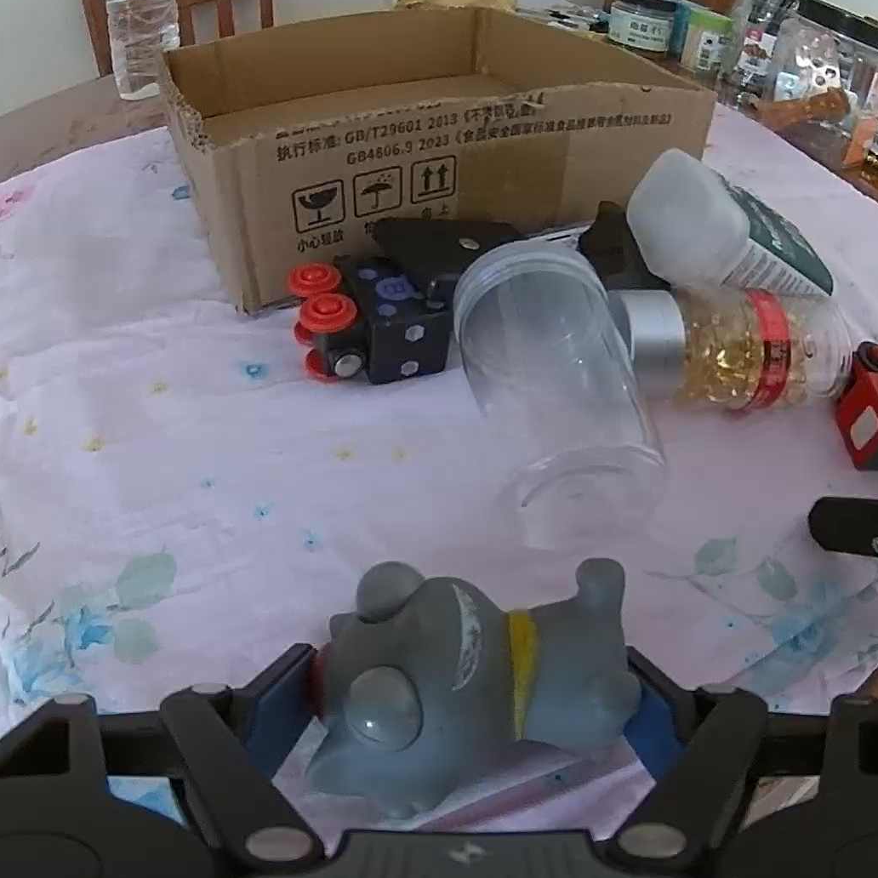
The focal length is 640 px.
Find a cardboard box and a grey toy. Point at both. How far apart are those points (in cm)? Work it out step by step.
Cardboard box: at (319, 128), depth ≈ 18.7 cm
Grey toy: at (432, 678), depth ≈ 11.4 cm
Difference in the image plane ≈ 16.8 cm
Depth difference = 18.7 − 11.4 = 7.3 cm
Straight-line distance = √(difference in the image plane² + depth difference²) = √(16.8² + 7.3²) = 18.3 cm
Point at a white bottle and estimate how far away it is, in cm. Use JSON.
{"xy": [702, 229], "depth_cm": 20.7}
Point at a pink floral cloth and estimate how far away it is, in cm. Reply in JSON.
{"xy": [64, 475], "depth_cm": 18.6}
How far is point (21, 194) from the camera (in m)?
0.309
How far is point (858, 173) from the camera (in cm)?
42.1
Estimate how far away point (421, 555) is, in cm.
18.1
